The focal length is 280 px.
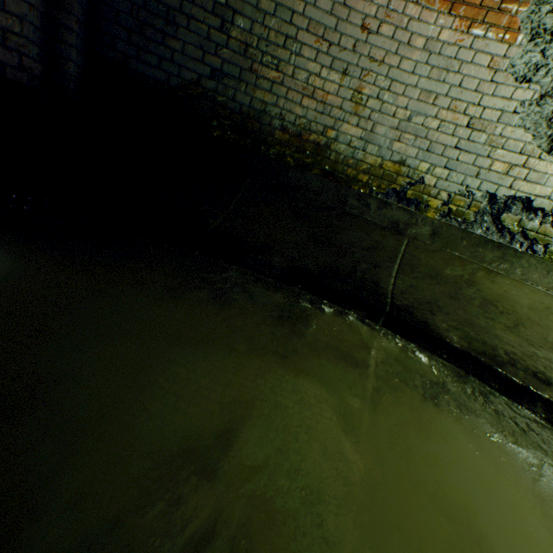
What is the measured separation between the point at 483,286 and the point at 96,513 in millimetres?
2773

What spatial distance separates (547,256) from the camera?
2.41 m

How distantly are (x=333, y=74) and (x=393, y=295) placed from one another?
2.21 metres

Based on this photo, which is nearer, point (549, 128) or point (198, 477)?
point (198, 477)

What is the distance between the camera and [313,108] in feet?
9.12

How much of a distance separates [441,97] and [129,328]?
10.4 ft

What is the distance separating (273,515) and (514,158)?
320 centimetres

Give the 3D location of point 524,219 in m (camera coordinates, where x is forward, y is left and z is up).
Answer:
(2.47, -2.20, 0.51)

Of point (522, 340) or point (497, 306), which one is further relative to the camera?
point (497, 306)

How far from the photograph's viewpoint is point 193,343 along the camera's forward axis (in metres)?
1.01

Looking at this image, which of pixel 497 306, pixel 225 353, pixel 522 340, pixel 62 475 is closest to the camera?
pixel 62 475

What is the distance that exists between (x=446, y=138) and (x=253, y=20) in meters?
2.07

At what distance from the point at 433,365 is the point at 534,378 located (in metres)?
0.51

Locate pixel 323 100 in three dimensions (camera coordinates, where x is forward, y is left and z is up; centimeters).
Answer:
(275, -46, 174)

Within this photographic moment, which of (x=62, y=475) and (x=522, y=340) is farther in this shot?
(x=522, y=340)

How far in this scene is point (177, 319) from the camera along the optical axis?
1.10m

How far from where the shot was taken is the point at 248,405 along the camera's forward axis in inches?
33.3

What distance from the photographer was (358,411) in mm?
984

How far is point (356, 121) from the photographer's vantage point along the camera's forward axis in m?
2.77

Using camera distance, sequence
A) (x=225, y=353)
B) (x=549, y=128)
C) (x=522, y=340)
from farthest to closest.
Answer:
(x=549, y=128) → (x=522, y=340) → (x=225, y=353)

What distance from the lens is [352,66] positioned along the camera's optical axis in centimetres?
263

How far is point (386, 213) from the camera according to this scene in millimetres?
2856

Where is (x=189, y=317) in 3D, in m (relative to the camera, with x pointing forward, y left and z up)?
(1.15, 0.36, -0.17)
